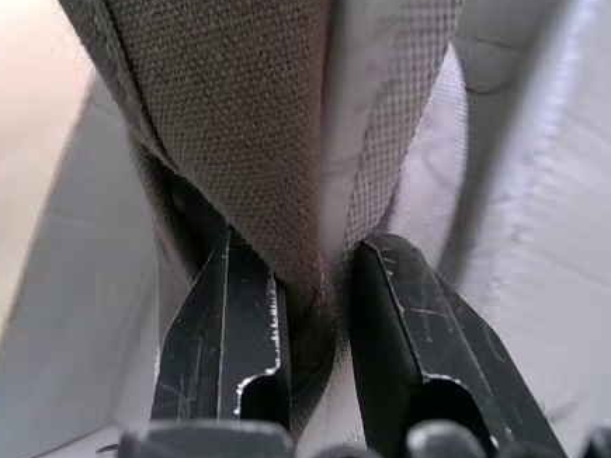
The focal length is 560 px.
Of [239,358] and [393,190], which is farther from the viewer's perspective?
[393,190]

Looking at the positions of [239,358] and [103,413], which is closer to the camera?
[239,358]

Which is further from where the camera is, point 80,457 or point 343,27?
point 80,457

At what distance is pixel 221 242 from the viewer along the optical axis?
2.87 inches

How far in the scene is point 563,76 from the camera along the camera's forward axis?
5.04 inches

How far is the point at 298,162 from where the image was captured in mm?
63

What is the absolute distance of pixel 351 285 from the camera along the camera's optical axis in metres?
0.080

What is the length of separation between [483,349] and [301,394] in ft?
0.095

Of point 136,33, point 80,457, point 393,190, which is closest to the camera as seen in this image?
point 136,33

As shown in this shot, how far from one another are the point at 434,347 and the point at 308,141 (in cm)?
2.7

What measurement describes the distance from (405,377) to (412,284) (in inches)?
0.50

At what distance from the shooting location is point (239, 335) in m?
0.060

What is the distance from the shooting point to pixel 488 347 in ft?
0.217

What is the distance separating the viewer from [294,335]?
7.7cm

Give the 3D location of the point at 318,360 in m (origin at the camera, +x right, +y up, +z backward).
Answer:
(0.002, -0.019, -0.082)

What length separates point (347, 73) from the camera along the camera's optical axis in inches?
2.52

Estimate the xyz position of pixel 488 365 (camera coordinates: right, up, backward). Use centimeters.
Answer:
(2.0, -1.5, -6.4)

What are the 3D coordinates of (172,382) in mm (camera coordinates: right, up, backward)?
(-14, -17, -59)

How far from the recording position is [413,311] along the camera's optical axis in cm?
6.7

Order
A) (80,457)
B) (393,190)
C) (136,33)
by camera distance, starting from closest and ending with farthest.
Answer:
(136,33) < (393,190) < (80,457)
